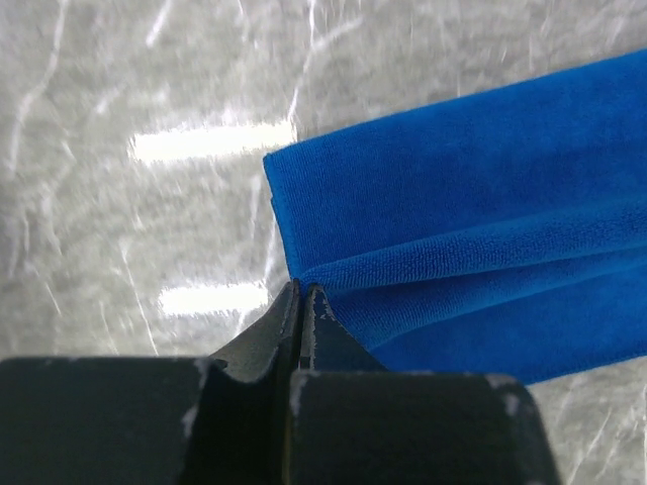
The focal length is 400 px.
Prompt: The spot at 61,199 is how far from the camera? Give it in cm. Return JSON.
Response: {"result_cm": 21.3}

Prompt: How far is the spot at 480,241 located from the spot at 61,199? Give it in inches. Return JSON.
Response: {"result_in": 8.6}

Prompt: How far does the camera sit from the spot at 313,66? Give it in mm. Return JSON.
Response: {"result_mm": 203}

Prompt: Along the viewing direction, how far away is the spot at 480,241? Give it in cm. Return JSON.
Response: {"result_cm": 17.7}

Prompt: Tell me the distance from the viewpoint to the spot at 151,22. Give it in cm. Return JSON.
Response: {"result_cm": 19.7}

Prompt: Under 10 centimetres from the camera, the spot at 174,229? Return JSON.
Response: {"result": false}

